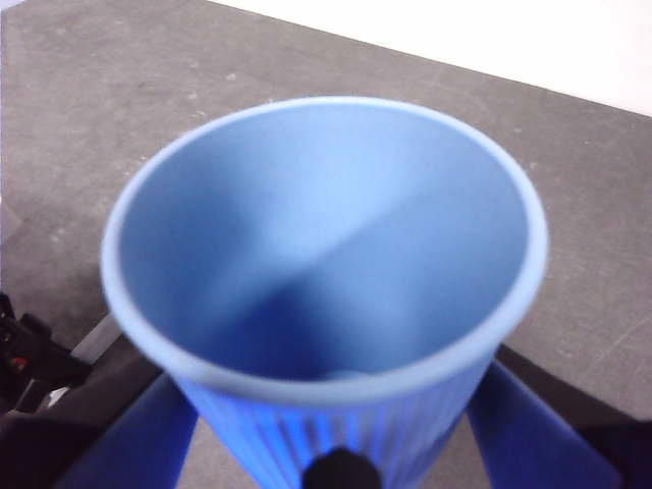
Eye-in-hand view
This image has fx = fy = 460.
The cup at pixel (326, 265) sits 13.5 centimetres from the camera.
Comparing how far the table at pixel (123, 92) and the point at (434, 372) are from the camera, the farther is the table at pixel (123, 92).
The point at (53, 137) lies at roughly 54.0 centimetres from the camera.
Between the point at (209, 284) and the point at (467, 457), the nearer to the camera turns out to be the point at (209, 284).
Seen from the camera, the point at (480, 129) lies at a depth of 60.0 centimetres.
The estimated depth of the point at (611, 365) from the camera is 38.6 centimetres.
